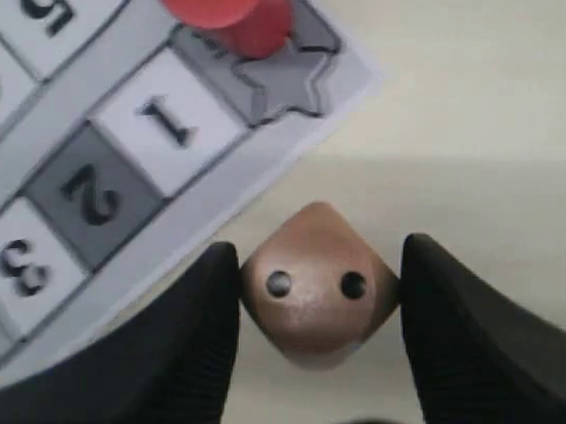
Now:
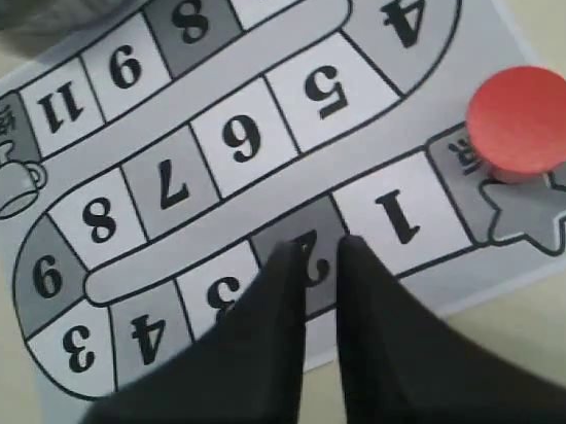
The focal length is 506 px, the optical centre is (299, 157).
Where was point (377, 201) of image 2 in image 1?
[140, 113]
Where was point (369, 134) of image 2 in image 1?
[110, 42]
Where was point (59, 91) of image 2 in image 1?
out of view
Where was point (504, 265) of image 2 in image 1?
[278, 139]
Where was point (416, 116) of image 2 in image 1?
[152, 9]
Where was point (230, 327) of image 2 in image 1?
on the gripper
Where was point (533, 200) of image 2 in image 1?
[287, 66]
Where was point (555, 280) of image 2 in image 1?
[326, 139]
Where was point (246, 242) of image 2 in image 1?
[23, 198]
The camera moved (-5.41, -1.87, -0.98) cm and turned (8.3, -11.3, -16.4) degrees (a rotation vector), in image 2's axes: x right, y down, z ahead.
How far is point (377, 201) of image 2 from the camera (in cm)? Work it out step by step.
Match in image 1: (140, 113)
Lens distortion: small
Corrected for the turn = (140, 113) rotated by (-8.3, 11.3, 16.4) degrees = (252, 159)
Shift in x = 252 - 377 = -125 px
Pixels from centre = 252 - 299 = -47 px
Depth = (focal length × move right - pixels from centre × move ahead) / shift = (506 × (-5.41) - (-47) × (-0.98)) / (-125) = (-2737.46 - 46.06) / (-125) = -2783.52 / (-125) = 22.3 cm
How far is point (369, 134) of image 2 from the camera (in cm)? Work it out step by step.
Match in image 1: (110, 42)
Lens distortion: small
Corrected for the turn = (110, 42) rotated by (-8.3, 11.3, 16.4) degrees = (246, 89)
Shift in x = 246 - 369 = -123 px
Pixels from centre = 246 - 299 = -53 px
Depth = (focal length × move right - pixels from centre × move ahead) / shift = (506 × (-5.41) - (-53) × (-0.98)) / (-123) = (-2737.46 - 51.94) / (-123) = -2789.4 / (-123) = 22.7 cm
